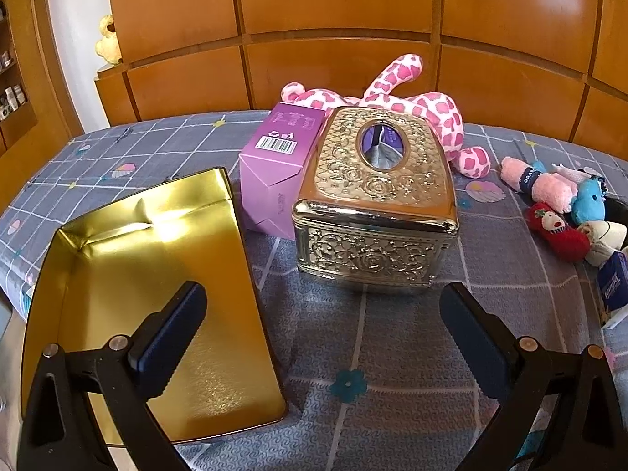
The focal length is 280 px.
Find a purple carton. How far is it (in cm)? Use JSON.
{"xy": [280, 165], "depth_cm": 23.2}
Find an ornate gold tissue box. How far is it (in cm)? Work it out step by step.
Location: (378, 197)
Edge pixels: (300, 184), (457, 213)
Size in pixels = sqrt((457 - 300)**2 + (213 - 184)**2) = 160 px
Physical size ~ 11.1 cm
Depth = focal length * physical size / size in pixels = 280 * 11.1 / 160 = 19.4 cm
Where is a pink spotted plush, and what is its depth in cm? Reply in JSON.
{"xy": [416, 106], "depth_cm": 28.9}
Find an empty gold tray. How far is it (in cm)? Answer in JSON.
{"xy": [143, 293], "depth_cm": 23.9}
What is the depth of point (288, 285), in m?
0.248
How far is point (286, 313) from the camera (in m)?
0.226
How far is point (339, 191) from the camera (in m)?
0.187
